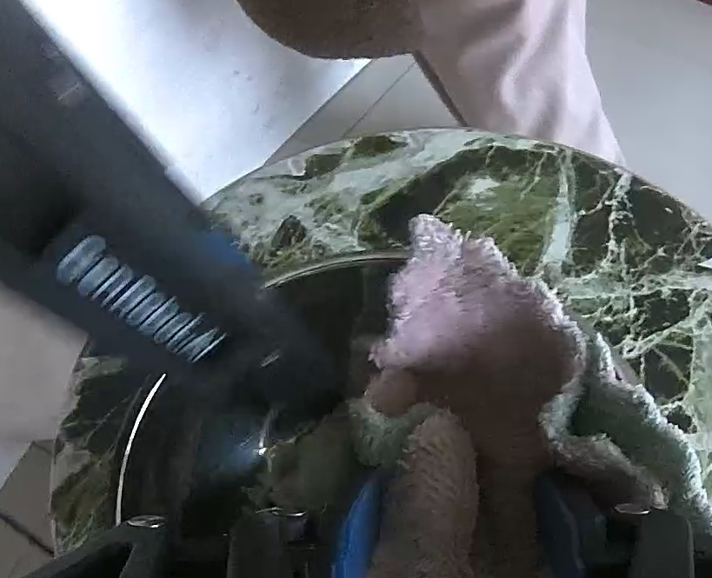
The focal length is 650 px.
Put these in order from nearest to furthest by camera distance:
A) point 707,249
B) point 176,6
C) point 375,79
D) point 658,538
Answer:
1. point 658,538
2. point 707,249
3. point 176,6
4. point 375,79

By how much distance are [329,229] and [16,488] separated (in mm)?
663

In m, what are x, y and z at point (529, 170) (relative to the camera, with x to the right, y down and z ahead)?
(0.073, -0.051, 0.268)

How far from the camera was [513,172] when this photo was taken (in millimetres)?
268

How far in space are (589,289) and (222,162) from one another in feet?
2.251

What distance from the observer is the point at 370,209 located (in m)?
0.260

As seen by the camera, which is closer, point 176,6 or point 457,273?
point 457,273

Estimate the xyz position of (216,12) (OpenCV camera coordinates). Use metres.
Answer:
(-0.170, -0.321, 0.701)

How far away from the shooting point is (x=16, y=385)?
65.2 centimetres

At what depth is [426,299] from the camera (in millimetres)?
154

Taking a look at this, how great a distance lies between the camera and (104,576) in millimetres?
79

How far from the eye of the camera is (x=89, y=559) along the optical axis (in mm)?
80

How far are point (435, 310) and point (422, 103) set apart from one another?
907mm

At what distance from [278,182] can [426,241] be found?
0.131 meters

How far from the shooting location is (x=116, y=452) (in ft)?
0.664

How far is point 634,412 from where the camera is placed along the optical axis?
125 millimetres

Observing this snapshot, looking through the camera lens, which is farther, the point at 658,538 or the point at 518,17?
the point at 518,17
